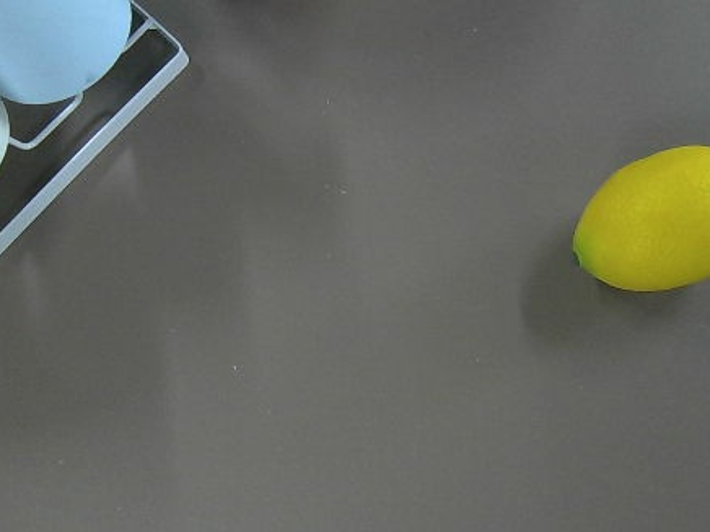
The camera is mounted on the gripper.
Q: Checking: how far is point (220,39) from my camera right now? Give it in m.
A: About 0.435m.
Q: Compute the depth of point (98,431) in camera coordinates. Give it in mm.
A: About 402mm.
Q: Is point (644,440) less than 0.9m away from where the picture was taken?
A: Yep.
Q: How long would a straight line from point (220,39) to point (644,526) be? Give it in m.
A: About 0.347m.
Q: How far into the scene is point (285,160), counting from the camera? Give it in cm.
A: About 42.0cm.
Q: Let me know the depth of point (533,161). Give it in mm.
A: About 412mm.
